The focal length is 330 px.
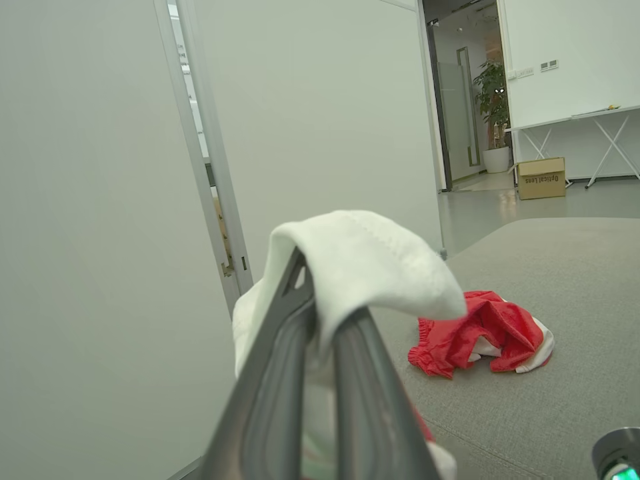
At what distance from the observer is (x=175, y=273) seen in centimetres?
71.0

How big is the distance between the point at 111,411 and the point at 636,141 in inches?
166.25

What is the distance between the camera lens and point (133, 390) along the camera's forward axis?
0.663 metres

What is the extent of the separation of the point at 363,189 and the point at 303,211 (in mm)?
274

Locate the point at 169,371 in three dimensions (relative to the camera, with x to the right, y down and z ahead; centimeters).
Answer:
(-32.9, 29.0, 71.2)

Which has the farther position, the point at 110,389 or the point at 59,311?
the point at 110,389

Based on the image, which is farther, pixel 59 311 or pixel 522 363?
pixel 59 311

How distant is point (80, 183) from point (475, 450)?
29.47 inches

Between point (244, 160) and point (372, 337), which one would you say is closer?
point (372, 337)

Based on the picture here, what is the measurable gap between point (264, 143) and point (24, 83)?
49.1 centimetres

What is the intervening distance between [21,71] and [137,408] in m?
0.673

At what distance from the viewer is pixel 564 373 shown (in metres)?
0.439

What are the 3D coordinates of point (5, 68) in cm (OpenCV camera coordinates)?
(-52.6, -28.7, 49.6)

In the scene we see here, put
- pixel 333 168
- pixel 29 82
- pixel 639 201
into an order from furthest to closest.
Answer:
pixel 639 201, pixel 333 168, pixel 29 82

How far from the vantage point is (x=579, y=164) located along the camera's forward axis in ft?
10.952

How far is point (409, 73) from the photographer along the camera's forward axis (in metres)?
1.255

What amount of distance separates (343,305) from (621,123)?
415.5cm

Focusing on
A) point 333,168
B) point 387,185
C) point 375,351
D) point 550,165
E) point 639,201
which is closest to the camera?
point 375,351

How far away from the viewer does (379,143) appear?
115.1 cm

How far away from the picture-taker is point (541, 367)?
17.96 inches

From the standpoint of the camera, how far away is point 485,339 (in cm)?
46.4

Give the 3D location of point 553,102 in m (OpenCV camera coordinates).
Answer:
(2.367, -1.398, 3.287)

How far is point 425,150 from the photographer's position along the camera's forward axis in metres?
1.345
